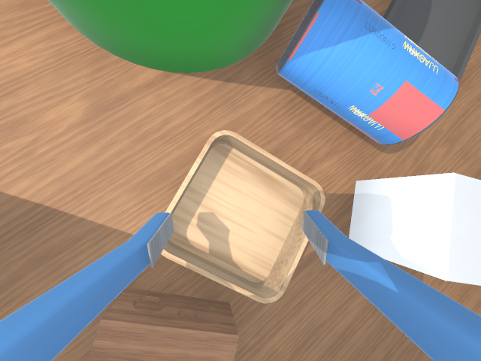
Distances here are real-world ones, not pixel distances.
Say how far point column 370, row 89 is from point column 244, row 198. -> 12 centimetres
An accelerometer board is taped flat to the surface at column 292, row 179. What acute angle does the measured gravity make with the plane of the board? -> 2 degrees
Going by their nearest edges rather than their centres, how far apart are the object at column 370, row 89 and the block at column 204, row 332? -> 18 centimetres
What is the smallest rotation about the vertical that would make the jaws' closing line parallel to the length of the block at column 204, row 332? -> 15 degrees
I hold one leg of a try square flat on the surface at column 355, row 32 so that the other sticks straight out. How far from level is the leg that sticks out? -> 71 degrees
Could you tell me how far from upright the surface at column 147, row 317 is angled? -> 0 degrees
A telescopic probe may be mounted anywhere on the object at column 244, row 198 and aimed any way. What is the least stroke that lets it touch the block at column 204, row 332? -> 2 centimetres
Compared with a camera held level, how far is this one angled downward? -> 78 degrees
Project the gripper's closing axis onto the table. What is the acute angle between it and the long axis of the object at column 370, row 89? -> 30 degrees
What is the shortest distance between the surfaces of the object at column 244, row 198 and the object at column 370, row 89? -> 6 centimetres
